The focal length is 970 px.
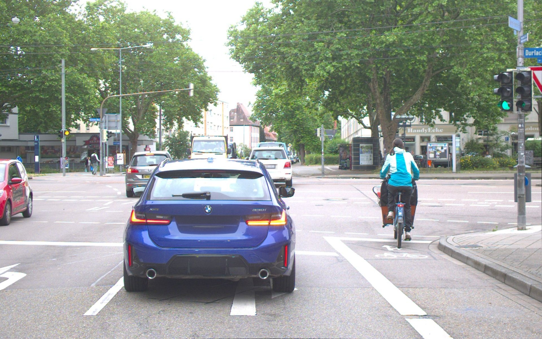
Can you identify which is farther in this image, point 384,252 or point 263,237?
point 384,252

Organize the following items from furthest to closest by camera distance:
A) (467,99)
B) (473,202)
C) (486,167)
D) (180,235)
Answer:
(467,99) → (486,167) → (473,202) → (180,235)

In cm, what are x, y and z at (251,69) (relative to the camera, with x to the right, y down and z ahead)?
(-119, -627, 6327)

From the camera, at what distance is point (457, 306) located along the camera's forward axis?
32.4 feet

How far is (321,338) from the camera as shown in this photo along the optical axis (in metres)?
8.01

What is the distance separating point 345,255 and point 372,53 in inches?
1822

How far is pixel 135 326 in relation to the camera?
845 cm

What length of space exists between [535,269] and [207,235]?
15.3 feet

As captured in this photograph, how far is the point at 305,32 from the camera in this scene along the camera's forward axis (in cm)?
6022

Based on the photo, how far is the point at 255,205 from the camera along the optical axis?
9404 millimetres

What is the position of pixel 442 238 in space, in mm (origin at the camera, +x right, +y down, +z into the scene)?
(3276, 1364, 18325)

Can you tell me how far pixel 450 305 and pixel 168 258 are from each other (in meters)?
2.92

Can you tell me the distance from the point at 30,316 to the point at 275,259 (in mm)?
2390

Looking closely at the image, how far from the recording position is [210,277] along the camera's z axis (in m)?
9.25

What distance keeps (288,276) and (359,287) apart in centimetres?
195

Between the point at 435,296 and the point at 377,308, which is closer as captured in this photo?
the point at 377,308

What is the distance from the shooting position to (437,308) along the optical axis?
9.66 m

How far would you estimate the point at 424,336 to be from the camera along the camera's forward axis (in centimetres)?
820

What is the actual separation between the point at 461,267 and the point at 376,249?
2743mm

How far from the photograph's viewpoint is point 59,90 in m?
79.8

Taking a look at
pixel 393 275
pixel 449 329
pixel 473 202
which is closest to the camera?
pixel 449 329

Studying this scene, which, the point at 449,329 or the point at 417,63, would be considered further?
the point at 417,63

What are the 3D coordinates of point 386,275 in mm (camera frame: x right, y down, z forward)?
(1482, 1370, 12193)
